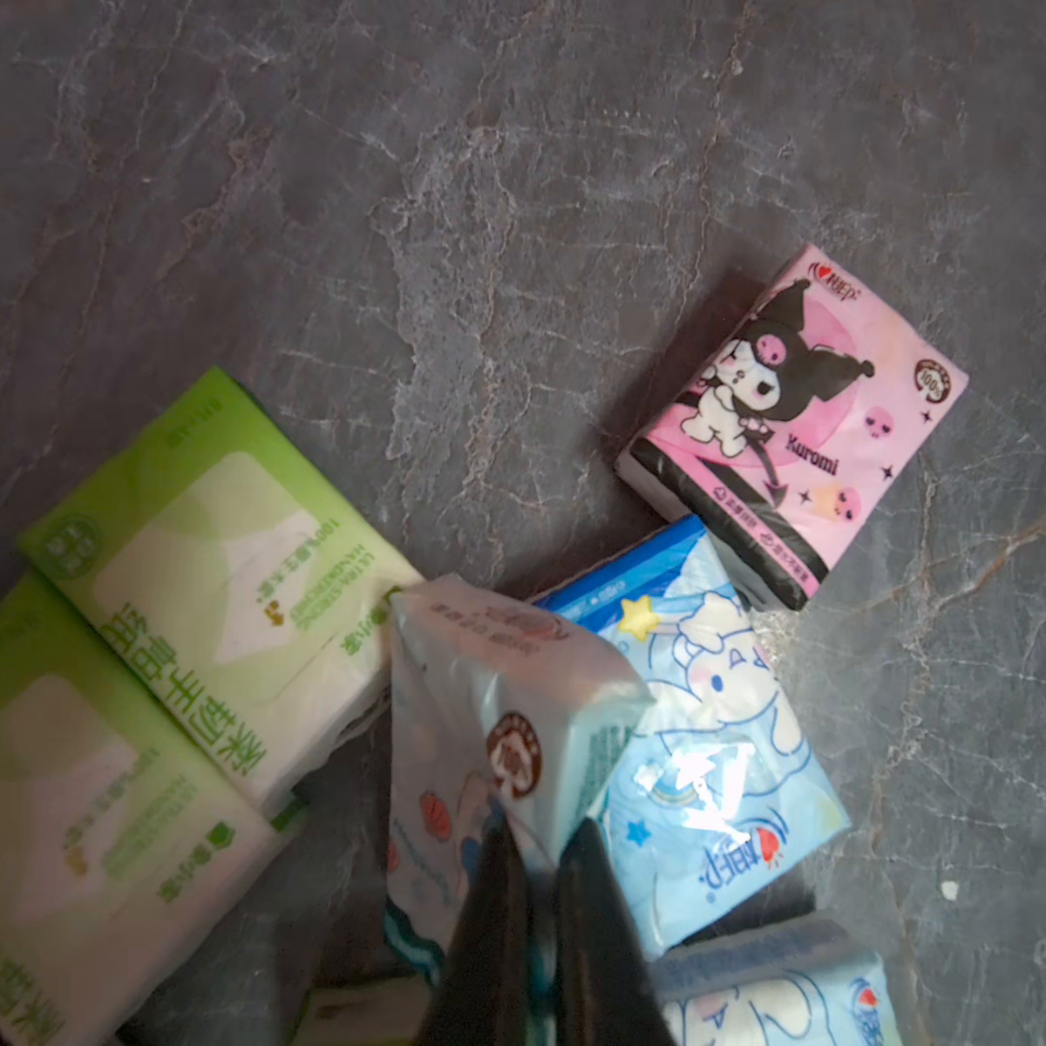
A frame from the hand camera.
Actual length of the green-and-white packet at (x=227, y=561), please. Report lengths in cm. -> Approximately 7.2 cm.
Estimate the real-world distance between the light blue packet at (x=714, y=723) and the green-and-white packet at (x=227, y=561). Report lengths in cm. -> I get 10.6 cm.
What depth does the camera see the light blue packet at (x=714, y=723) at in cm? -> About 12.6 cm from the camera.
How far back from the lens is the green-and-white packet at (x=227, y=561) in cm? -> Roughly 12.0 cm from the viewpoint.
